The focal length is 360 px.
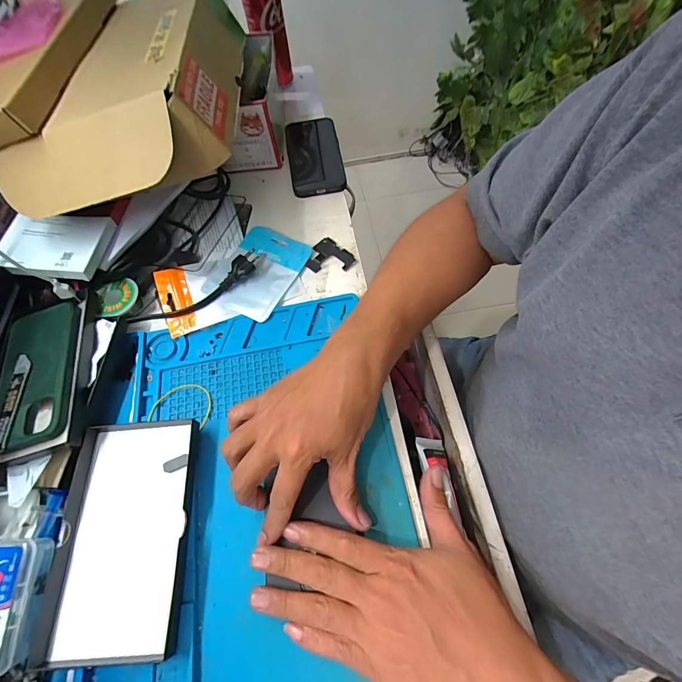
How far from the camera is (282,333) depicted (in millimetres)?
395

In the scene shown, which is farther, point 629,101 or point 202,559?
point 202,559

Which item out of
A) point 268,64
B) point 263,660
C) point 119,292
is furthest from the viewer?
point 268,64

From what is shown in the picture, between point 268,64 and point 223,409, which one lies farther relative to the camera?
point 268,64

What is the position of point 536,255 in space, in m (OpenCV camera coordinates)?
(0.166, -0.073, 0.303)

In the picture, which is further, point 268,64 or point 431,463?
point 268,64

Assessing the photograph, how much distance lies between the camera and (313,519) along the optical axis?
305 millimetres

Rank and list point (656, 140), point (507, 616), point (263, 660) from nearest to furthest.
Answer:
point (656, 140), point (507, 616), point (263, 660)

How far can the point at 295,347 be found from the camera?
15.24 inches

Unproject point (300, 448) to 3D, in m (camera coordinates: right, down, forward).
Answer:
(-0.030, 0.079, 0.265)

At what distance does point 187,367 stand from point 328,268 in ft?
0.65

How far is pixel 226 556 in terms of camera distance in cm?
30.2

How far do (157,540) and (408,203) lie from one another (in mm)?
1476

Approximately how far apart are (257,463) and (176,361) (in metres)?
0.18

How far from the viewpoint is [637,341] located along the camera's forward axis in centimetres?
20.3

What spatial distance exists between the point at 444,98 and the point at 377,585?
5.197 ft

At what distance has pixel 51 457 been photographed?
333 mm

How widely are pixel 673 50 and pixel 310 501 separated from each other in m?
0.39

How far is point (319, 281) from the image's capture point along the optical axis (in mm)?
429

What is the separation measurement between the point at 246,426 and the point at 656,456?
273 mm

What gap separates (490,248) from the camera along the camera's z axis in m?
0.36

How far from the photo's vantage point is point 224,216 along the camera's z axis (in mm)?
478

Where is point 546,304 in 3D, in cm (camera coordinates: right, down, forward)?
(15.6, -2.8, 27.3)
